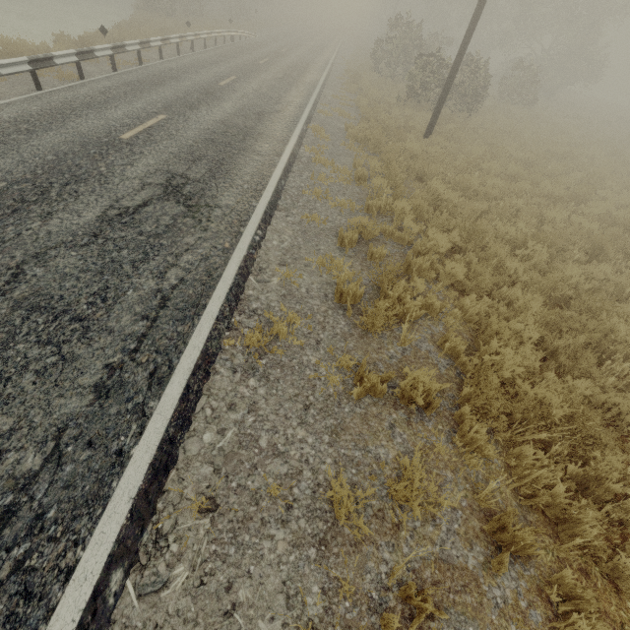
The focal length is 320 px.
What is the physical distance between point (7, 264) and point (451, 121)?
17.6m

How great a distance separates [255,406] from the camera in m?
3.50

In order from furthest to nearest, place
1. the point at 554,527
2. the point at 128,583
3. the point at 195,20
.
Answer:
the point at 195,20 > the point at 554,527 > the point at 128,583

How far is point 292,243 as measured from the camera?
591 centimetres

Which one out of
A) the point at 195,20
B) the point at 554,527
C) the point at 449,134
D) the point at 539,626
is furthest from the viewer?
the point at 195,20

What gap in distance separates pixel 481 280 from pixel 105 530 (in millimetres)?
6184

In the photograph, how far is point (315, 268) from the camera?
549cm

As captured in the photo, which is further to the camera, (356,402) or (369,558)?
(356,402)

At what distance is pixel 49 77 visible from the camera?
10648 millimetres

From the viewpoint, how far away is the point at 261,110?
11.1 m

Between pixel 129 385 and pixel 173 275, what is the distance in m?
1.79

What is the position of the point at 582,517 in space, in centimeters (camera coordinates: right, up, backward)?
(270, -204, -318)

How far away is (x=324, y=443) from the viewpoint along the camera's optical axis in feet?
10.9

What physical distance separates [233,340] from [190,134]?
7028mm

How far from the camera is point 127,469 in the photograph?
2719 millimetres

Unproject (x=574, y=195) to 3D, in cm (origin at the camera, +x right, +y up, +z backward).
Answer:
(844, 389, -1025)

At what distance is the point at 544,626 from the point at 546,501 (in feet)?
3.65

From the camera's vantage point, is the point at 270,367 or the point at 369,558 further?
the point at 270,367

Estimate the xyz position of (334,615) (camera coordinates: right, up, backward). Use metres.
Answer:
(0.15, -2.29, -2.40)

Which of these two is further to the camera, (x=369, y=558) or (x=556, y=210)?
(x=556, y=210)

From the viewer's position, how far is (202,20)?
28891 millimetres

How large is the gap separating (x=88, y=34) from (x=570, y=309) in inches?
919

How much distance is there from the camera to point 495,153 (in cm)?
1198
